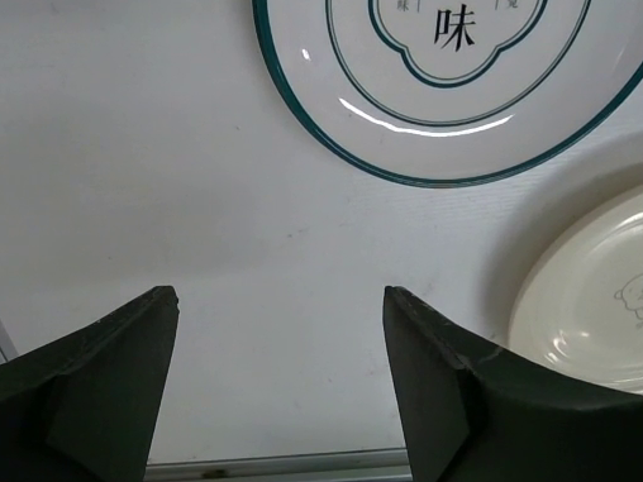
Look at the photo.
Operator: How much distance lies between the cream plate @ 628,299 and point 455,100, point to point?
A. 0.18 m
B. 0.31 m
C. 0.11 m
D. 0.06 m
Robot: A
Operator: Is the cream plate @ 628,299 or is point 372,36 the farther one from the camera?
A. point 372,36
B. the cream plate @ 628,299
Robot: B
Operator: How far into the scene is the ringed white plate @ 457,44, counting from the camera?
A. 0.06 m
B. 0.11 m
C. 0.23 m
D. 0.48 m
Robot: C
Operator: I need to know: is point 77,386 nearer the camera than point 455,100 is?
A. No
B. Yes
Robot: B
Operator: Tell me the distance between point 77,386 and point 80,227.
A. 0.75 m
B. 0.22 m
C. 0.41 m
D. 1.38 m
Robot: B
Operator: If you stretched a string from the ringed white plate @ 457,44 straight to point 351,325, how long would it be?
A. 0.28 m
B. 0.18 m
C. 0.43 m
D. 0.66 m
Robot: B
Operator: need distance point 372,36 to point 376,171
A. 0.14 m
B. 0.07 m
Robot: B
